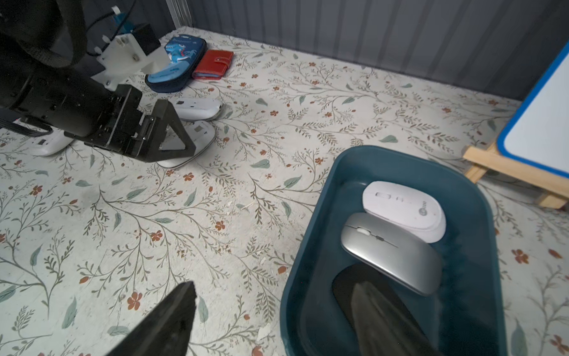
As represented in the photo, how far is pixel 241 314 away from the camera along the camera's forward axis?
0.242 m

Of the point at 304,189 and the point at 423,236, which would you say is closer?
the point at 423,236

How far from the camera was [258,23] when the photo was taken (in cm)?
60.7

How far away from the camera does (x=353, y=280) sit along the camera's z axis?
24.7 centimetres

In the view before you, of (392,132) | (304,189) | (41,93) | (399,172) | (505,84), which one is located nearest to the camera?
(41,93)

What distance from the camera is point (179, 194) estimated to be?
333 millimetres

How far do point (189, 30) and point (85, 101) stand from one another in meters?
0.651

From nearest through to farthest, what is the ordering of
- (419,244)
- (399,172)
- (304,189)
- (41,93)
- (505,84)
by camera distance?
(41,93), (419,244), (399,172), (304,189), (505,84)

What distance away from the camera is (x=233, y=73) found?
524 millimetres

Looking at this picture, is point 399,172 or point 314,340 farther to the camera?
point 399,172

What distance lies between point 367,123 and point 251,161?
22.5cm

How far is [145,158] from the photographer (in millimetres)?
216

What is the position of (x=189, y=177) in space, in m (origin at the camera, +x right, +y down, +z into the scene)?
(-0.158, -0.001, 0.350)

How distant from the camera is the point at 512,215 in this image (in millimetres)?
296

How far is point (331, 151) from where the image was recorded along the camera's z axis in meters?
0.371

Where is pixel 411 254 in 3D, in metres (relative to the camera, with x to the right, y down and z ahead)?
(0.141, 0.078, 0.246)

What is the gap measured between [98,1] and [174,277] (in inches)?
27.55

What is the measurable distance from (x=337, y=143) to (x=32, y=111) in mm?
371

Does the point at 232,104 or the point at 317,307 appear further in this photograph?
the point at 232,104

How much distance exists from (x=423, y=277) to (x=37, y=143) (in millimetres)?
644

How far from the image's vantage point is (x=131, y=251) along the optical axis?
28.4 cm

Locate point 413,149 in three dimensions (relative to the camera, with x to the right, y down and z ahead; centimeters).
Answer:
(21.5, -4.5, 36.6)

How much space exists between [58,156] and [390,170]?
0.577 meters
